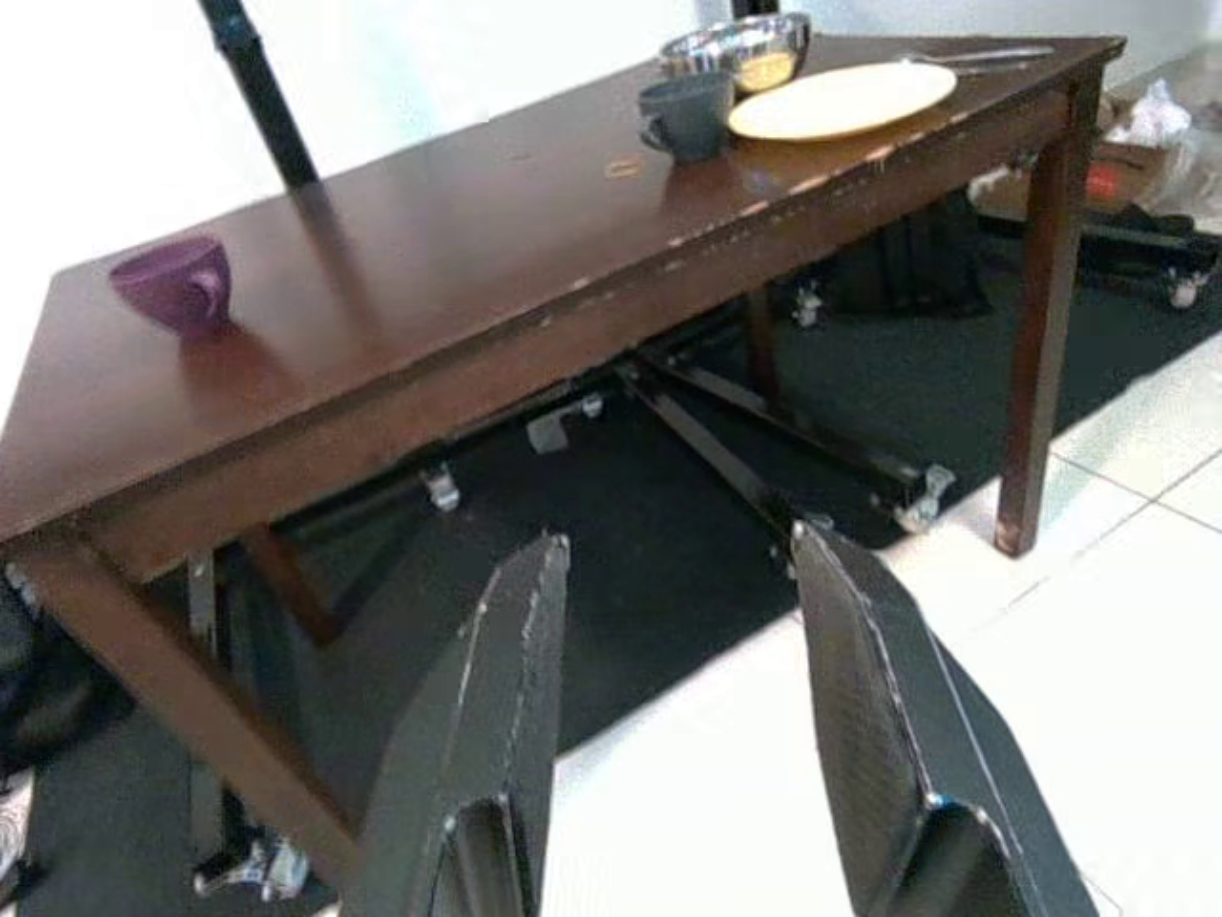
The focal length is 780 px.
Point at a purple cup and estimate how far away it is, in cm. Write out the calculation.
Position in the image: (178, 281)
Opposite edges: (132, 308), (229, 275)
Apparent span = √((229 - 132)² + (308 - 275)²) = 102 px
Real span ≈ 7.5 cm
Distance = focal length × real span / apparent span = 780 × 7.5 / 102 = 57.4 cm
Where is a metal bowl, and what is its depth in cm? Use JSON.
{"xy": [736, 54], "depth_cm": 78.9}
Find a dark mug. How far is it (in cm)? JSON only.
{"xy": [682, 113], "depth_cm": 67.3}
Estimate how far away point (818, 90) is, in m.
0.750
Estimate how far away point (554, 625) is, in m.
0.099
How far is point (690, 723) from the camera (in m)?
0.958
